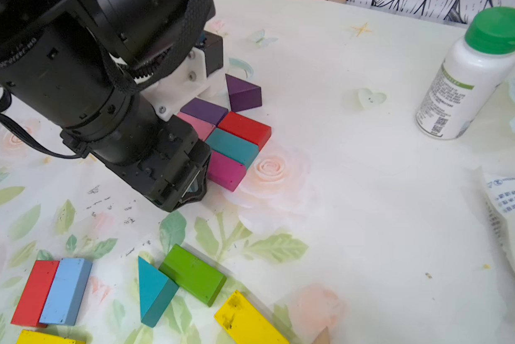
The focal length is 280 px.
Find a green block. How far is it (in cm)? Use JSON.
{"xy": [194, 276], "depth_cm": 26.1}
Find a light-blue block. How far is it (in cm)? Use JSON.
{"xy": [61, 309], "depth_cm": 26.5}
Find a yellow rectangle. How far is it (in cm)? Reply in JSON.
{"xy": [238, 317], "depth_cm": 23.6}
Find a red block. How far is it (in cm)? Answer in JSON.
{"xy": [44, 269], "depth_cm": 28.7}
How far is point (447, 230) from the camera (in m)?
0.26
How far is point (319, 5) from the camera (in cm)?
45.6
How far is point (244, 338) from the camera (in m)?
0.23
